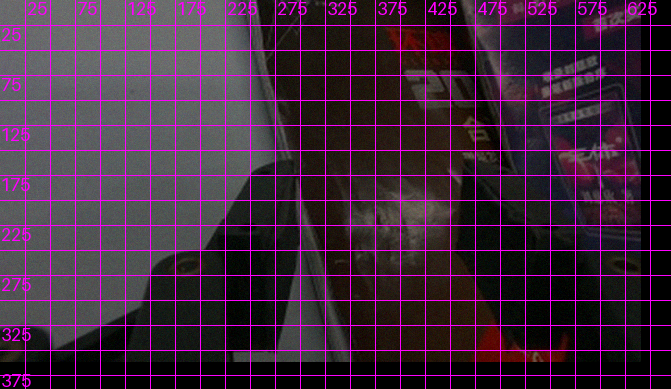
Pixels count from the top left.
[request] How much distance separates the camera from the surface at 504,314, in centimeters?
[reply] The picture puts the surface at 504,314 at a depth of 8.0 centimeters.
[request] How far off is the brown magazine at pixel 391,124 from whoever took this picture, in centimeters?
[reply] From the lens, the brown magazine at pixel 391,124 is about 17.4 centimeters away.
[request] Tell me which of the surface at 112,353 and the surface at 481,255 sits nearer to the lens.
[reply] Weighing the surface at 112,353 against the surface at 481,255 for camera distance, the nearer is the surface at 112,353.
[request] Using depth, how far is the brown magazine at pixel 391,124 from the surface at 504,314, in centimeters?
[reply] The distance from the brown magazine at pixel 391,124 to the surface at 504,314 is 10.6 centimeters.
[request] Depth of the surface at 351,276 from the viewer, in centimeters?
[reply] From where the picture was taken, the surface at 351,276 is about 13.5 centimeters away.
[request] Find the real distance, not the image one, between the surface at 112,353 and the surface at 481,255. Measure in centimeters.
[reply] Measured in 3D, the distance from the surface at 112,353 to the surface at 481,255 is 7.0 centimeters.
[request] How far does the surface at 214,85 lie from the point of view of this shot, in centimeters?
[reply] The picture puts the surface at 214,85 at a depth of 16.3 centimeters.
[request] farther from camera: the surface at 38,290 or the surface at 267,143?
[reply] Ranking the surface at 38,290 and the surface at 267,143 by depth, the farther comes out as the surface at 267,143.
